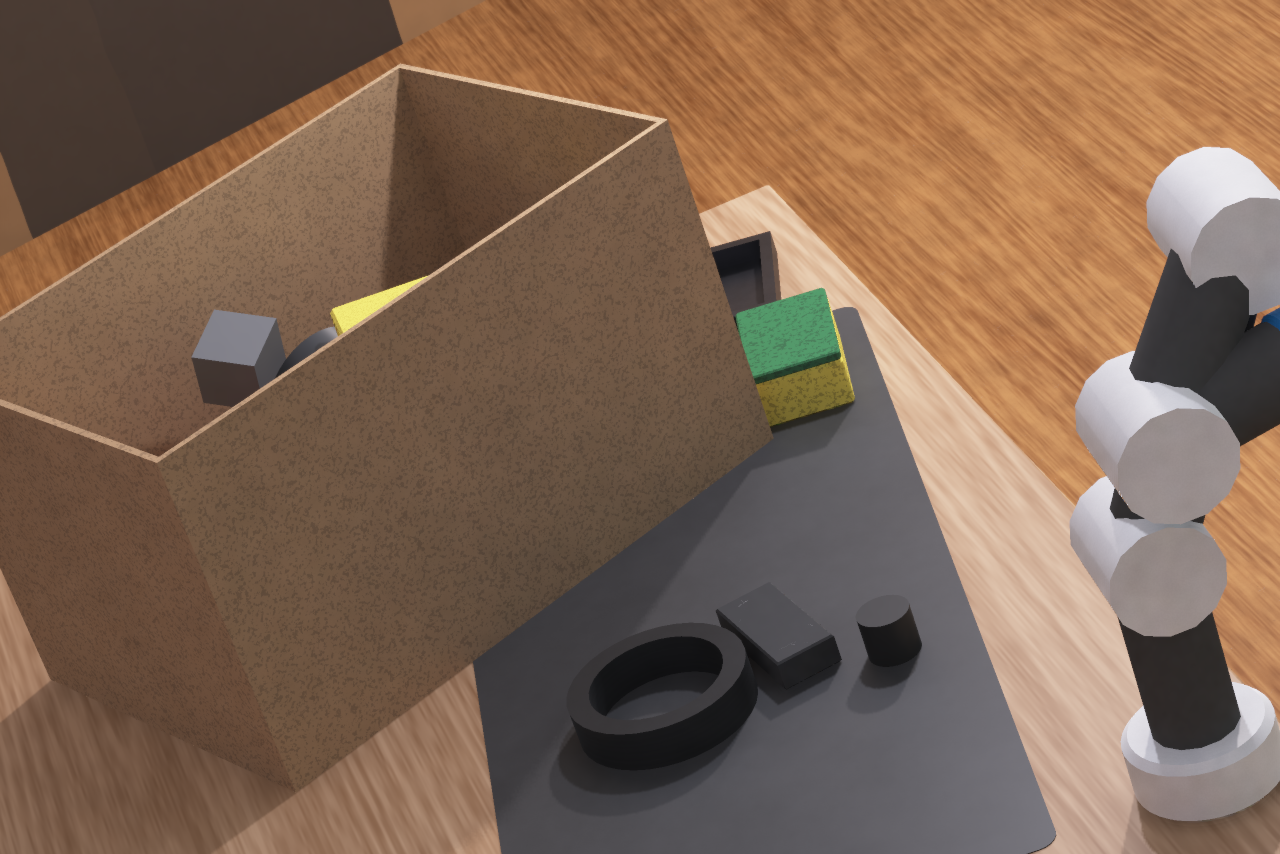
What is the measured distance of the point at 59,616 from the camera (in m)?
2.29

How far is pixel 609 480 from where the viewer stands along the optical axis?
227.2 cm

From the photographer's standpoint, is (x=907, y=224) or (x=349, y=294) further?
(x=907, y=224)

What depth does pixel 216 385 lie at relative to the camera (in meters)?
2.33

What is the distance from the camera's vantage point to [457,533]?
220.7cm

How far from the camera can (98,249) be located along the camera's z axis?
15.573 ft

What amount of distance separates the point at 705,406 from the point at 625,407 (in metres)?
0.06

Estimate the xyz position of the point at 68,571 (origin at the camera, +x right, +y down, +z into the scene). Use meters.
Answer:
(-0.328, 0.083, 2.245)

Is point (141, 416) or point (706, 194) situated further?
point (706, 194)

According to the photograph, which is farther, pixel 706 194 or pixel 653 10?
pixel 653 10

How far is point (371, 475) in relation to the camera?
2160mm

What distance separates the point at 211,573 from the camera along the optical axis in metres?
2.10

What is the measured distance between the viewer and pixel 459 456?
7.208 feet

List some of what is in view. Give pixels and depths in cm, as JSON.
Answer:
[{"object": "cap", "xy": [888, 630], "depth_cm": 208.5}]

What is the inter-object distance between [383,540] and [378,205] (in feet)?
1.11

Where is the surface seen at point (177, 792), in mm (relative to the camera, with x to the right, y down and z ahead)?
(-261, 206, 2208)

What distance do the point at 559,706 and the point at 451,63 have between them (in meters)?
2.83

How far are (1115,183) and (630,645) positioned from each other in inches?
80.30
